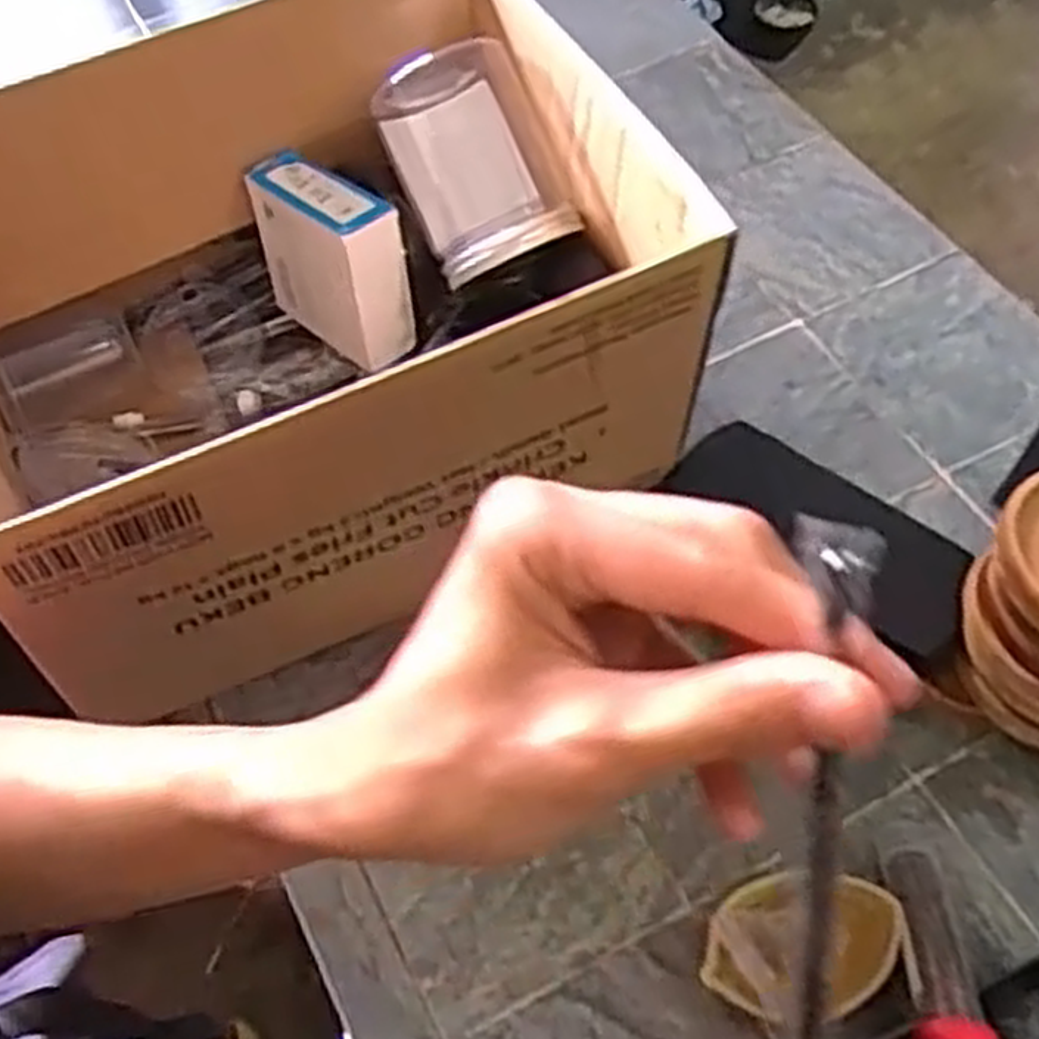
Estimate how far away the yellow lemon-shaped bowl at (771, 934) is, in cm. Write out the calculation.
Edges: (703, 951), (902, 949)
Actual size ≈ 10.0 cm
Size in the image = √((902 − 703)² + (951 − 949)²) = 199 px
Focal length ≈ 1170 px
Depth = focal length × actual size ÷ size in the image = 1170 × 10.0 ÷ 199 = 58.8 cm
